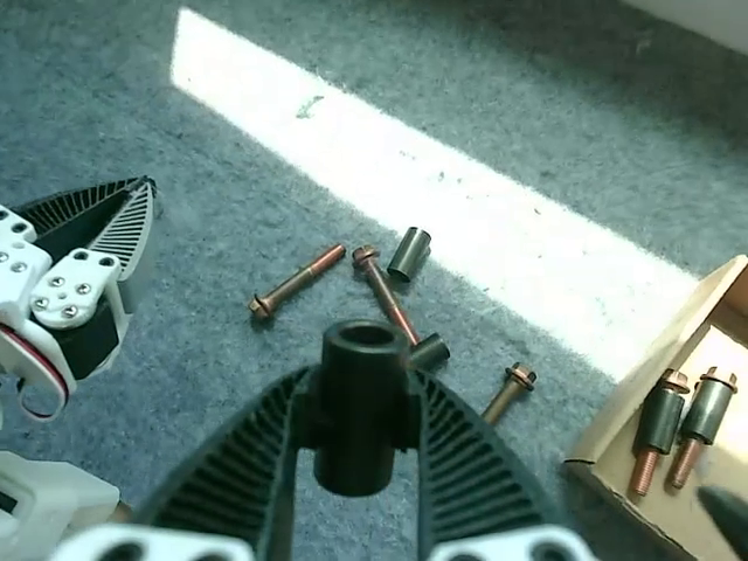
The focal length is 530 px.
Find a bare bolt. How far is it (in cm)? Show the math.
Location: (295, 282)
Edge pixels: (253, 314), (338, 244)
Size in the image = √((338 − 253)² + (314 − 244)²) = 110 px
Actual size ≈ 7.3 cm
Depth = focal length × actual size / size in the image = 530 × 7.3 / 110 = 35.2 cm
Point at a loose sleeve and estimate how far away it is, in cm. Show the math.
Location: (408, 253)
Edge pixels: (398, 280), (423, 231)
Size in the image = √((423 − 398)² + (280 − 231)²) = 55 px
Actual size ≈ 3.7 cm
Depth = focal length × actual size / size in the image = 530 × 3.7 / 55 = 35.7 cm
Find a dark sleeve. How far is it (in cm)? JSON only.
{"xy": [355, 409], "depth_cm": 11.2}
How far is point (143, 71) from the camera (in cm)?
42.4
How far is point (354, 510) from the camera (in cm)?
30.9
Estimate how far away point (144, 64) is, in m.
0.427
